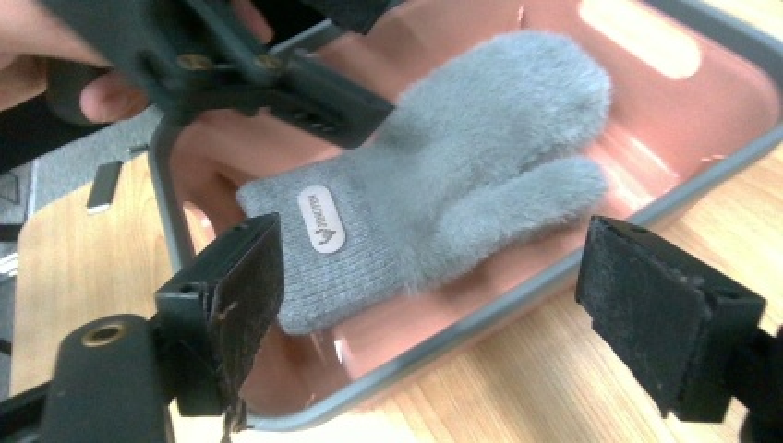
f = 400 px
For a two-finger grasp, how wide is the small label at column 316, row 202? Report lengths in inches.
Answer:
0.6in
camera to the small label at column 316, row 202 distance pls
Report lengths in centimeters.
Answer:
19.6cm
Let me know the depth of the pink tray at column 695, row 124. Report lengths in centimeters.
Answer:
20.9cm
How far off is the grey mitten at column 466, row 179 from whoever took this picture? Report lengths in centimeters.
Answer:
19.8cm
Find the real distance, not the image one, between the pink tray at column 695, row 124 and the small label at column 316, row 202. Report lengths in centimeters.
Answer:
20.1cm
